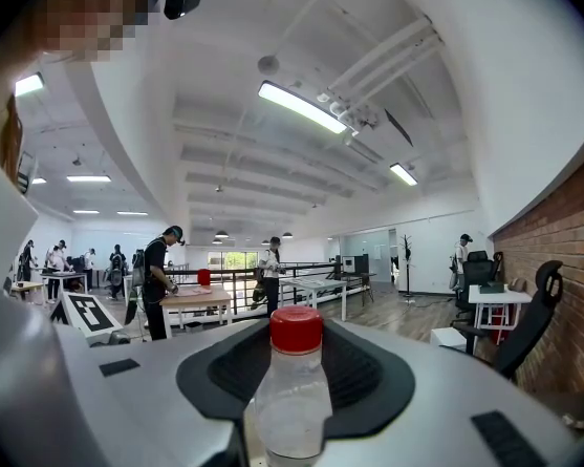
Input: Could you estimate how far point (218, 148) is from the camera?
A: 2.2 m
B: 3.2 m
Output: B
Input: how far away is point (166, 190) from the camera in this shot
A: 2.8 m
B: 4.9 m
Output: A
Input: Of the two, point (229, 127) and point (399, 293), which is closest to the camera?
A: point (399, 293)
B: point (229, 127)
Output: B
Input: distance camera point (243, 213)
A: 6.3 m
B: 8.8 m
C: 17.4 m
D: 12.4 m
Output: A
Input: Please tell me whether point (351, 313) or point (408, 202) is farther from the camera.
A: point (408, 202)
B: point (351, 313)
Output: A
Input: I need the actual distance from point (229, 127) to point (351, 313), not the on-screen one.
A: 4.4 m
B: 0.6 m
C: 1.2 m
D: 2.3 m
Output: A
